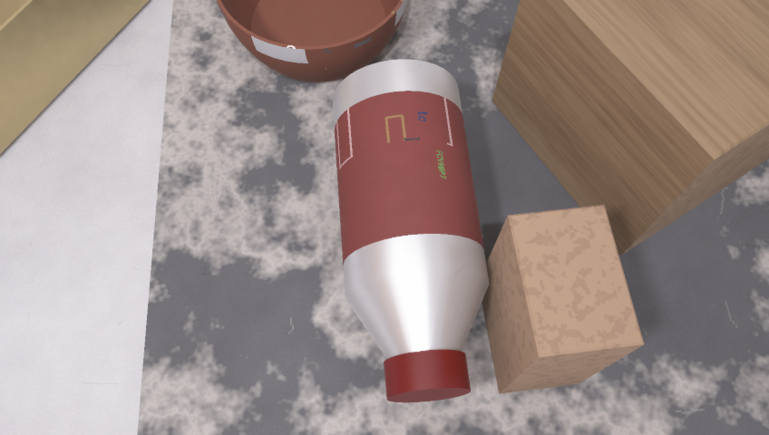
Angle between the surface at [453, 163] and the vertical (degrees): 50
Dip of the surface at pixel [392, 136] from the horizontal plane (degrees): 10
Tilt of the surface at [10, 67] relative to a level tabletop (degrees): 90
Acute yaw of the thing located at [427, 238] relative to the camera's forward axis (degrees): 6
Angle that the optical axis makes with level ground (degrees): 66
